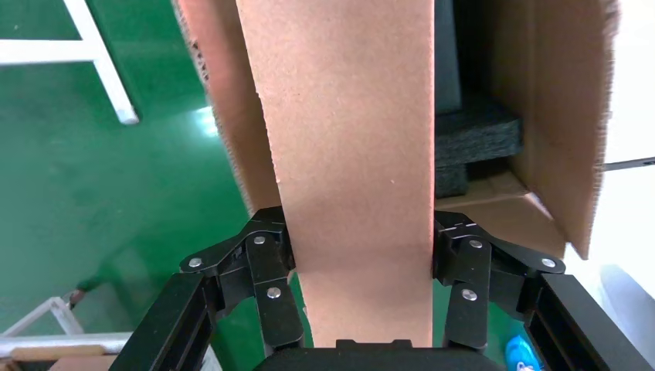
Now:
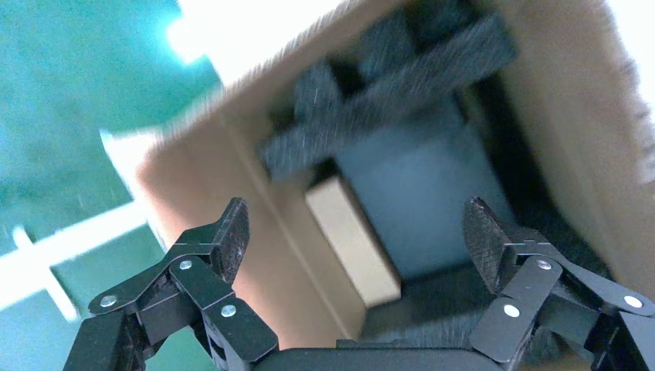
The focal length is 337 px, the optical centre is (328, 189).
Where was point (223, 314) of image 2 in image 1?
on the gripper
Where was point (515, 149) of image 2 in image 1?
[478, 30]
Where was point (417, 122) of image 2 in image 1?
out of view
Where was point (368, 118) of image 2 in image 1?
out of view
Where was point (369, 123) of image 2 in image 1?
out of view
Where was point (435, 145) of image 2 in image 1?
out of view
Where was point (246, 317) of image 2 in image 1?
on the gripper
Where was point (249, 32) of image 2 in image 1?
out of view
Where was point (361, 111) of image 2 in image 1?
out of view
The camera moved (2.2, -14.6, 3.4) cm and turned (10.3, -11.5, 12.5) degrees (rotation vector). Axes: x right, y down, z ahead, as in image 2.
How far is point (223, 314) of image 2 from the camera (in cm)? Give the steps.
Same point in image 1: it moves with the camera, so can't triangulate
Estimated depth ≈ 8.7 cm
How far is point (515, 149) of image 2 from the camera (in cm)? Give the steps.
Same point in image 1: (478, 30)
Lens distortion: small
With the camera's turn undone = (478, 30) rotated by (-10.3, 11.5, -12.5) degrees = (517, 51)
Shift in y = 51 - 149 = -98 px
Pixels from centre = 51 - 189 = -138 px
Depth = (focal length · move down - pixels from centre · move ahead) / shift = (337 · (-14.6) - (-138) · 3.4) / (-98) = (-4920.2 - (-469.2)) / (-98) = -4451 / (-98) = 45.4 cm
